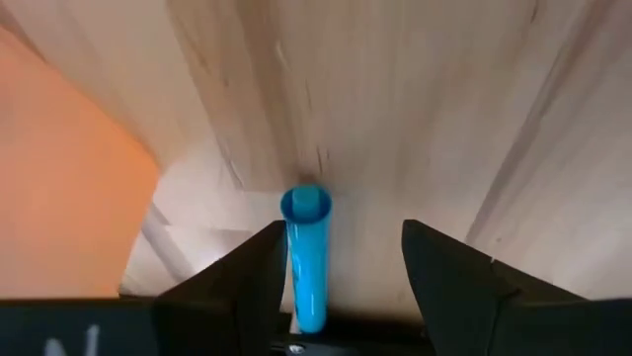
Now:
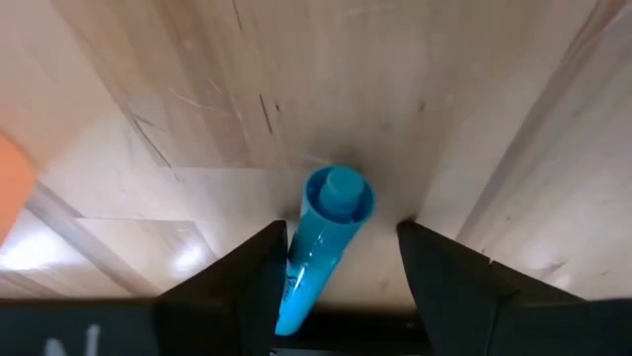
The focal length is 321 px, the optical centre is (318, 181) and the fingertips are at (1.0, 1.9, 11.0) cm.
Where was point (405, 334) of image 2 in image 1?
[418, 341]
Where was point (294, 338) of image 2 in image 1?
[318, 337]
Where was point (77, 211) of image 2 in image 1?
[167, 219]
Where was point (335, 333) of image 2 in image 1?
[355, 335]
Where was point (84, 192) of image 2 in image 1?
[176, 205]
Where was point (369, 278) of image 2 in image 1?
[388, 286]
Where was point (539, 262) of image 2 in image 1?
[537, 271]
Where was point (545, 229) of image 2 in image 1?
[541, 240]
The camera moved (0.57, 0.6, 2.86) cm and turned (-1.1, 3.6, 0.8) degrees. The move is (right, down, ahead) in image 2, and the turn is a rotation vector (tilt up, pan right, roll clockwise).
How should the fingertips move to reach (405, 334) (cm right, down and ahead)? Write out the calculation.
Same point in image 1: (418, 341)
Lens distortion: small
With the camera's turn undone = (418, 341) rotated by (1.1, -3.6, -0.8) degrees = (398, 329)
Shift in x = 398 - 405 = -7 px, too small to triangulate
Estimated depth ~ 17.7 cm
Right of the camera = (x - centre x) * depth / focal length = (405 - 318) * 17.7 / 321 = 4.8 cm
Down from the camera = (y - centre y) * depth / focal length = (334 - 181) * 17.7 / 321 = 8.4 cm
Offset = (right, down, depth) - fingertips = (4.8, 8.4, 17.7) - (1.0, 1.9, 11.0) = (3.8, 6.5, 6.7) cm
Is that point where the fingertips would close? no
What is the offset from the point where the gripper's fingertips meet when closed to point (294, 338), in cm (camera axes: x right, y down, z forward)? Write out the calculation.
Same point in image 1: (318, 337)
Lens distortion: small
With the camera's turn undone = (318, 337) rotated by (1.1, -3.6, -0.8) degrees = (300, 330)
Shift in y = 330 - 338 = -8 px, too small to triangulate
Estimated depth ~ 17.7 cm
Right of the camera = (x - centre x) * depth / focal length = (294 - 318) * 17.7 / 321 = -1.3 cm
Down from the camera = (y - centre y) * depth / focal length = (338 - 181) * 17.7 / 321 = 8.7 cm
Offset = (right, down, depth) - fingertips = (-1.3, 8.7, 17.7) - (1.0, 1.9, 11.0) = (-2.3, 6.8, 6.7) cm
Is that point where the fingertips would close? no
